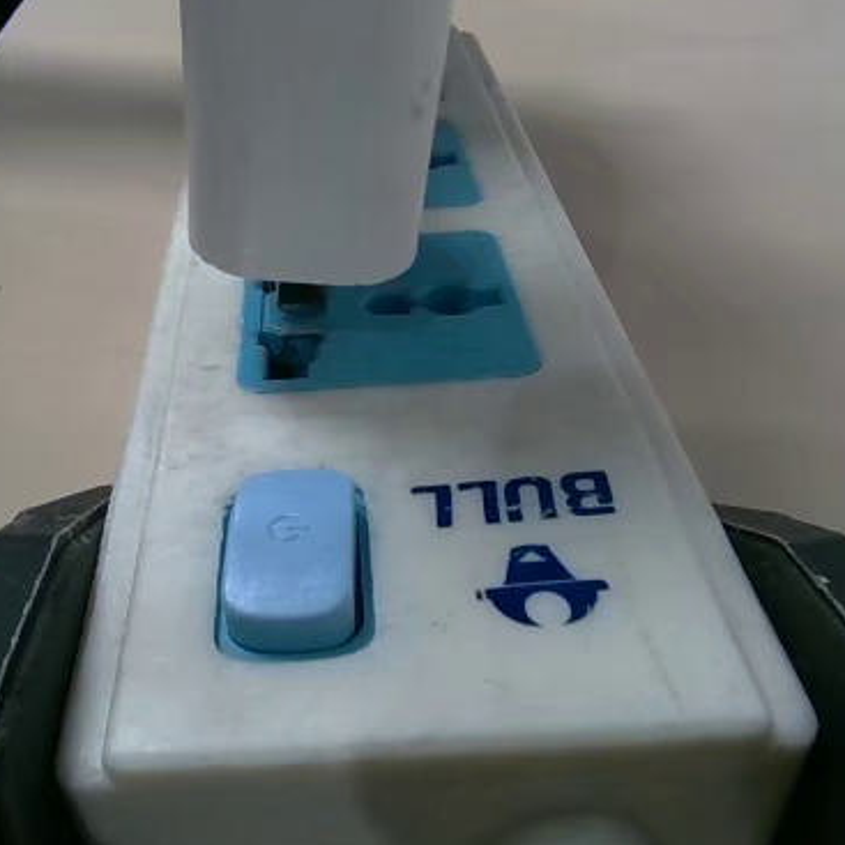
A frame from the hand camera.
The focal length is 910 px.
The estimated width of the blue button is 1.0 centimetres.
